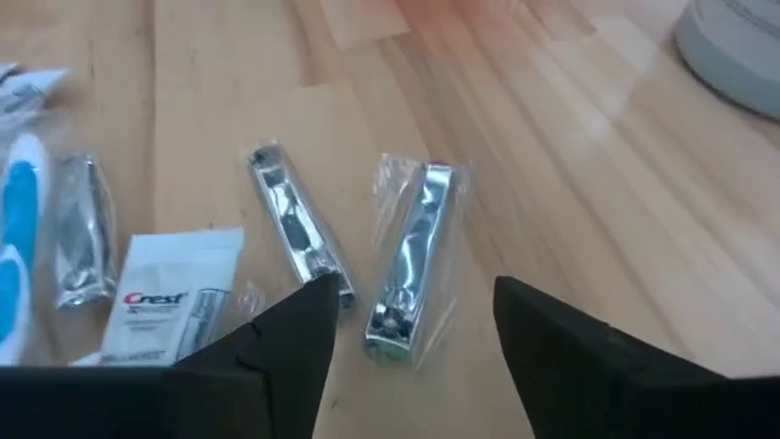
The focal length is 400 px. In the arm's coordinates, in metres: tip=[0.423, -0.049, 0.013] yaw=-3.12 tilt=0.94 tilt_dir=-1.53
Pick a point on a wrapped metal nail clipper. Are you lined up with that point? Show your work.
Wrapped metal nail clipper: at (406, 265)
Spot straight below the gripper: (423, 310)
Error right in the image ≈ -0.005 m
Error up in the image ≈ 0.015 m
Image right, in the arm's axes = (cos(yaw), sin(yaw)) = (cos(-3.12), sin(-3.12)) = (-1.000, -0.022)
Image up, in the arm's axes = (-sin(yaw), cos(yaw)) = (0.022, -1.000)
Move = error right · image right + error up · image up = -0.005 · (-1.000, -0.022) + 0.015 · (0.022, -1.000) = (0.005, -0.015) m
New position = tip + move = (0.423, -0.049) + (0.005, -0.015) = (0.428, -0.064) m
Distance to move = √(0.005² + (-0.015)²) = 0.016 m
Lined up (within 0.02 m)? 0.016 < 0.02, so yes
